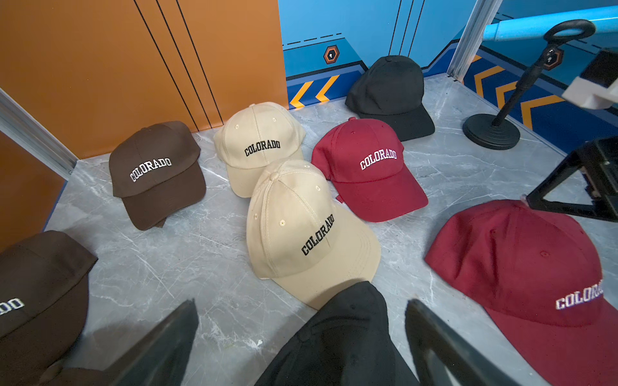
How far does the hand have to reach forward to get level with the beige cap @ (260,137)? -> Around 0.392 meters forward.
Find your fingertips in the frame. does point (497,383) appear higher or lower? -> In the frame, point (497,383) appears lower than the fingertips.
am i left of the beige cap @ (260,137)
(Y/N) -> N
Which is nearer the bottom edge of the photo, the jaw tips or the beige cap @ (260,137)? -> The jaw tips are closer to the bottom edge than the beige cap @ (260,137).
